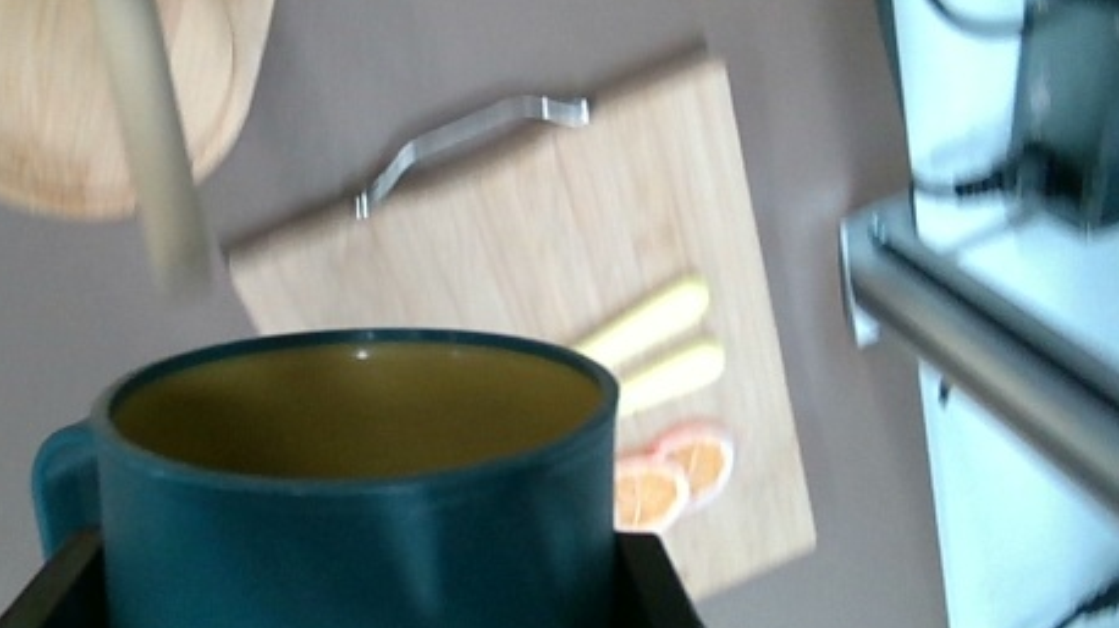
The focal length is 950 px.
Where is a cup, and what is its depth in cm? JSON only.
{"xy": [355, 521], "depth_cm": 10.9}
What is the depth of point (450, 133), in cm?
42.4
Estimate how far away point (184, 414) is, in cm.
16.0
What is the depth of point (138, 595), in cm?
12.2
